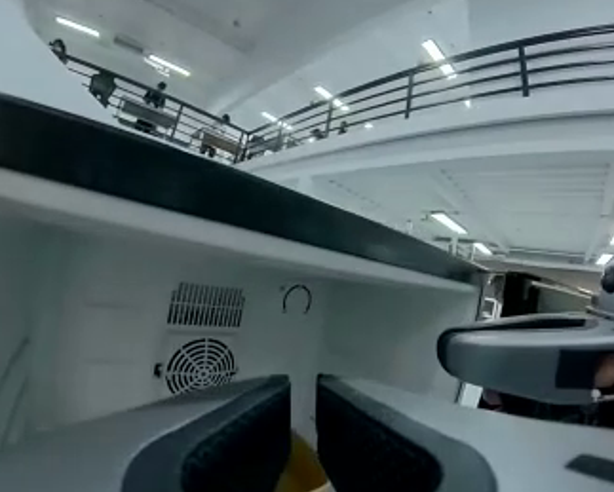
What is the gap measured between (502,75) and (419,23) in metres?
1.746

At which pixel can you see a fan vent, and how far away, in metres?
(198, 363), 0.294 metres

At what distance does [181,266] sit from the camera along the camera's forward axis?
0.286m

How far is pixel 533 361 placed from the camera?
0.364 ft

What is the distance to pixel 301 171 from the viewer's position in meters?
3.939

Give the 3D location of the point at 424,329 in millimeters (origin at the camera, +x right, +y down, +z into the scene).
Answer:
(125, 89, 290)

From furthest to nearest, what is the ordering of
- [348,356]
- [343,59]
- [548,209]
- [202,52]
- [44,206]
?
[202,52]
[343,59]
[548,209]
[348,356]
[44,206]

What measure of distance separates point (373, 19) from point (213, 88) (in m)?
4.086

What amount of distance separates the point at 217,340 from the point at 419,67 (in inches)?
145.93

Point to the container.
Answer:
[299, 477]

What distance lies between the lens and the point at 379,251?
15.5 cm

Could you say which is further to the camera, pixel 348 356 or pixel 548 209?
pixel 548 209

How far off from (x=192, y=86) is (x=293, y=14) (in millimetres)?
2892

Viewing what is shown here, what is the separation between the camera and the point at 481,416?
0.063 metres

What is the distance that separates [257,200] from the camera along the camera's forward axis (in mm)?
107

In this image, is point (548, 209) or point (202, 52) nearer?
point (548, 209)

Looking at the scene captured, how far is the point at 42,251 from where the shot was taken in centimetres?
19.7

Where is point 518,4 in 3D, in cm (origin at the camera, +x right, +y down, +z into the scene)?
(234.2, -261.0, 213.9)

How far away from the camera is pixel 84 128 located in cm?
6.8
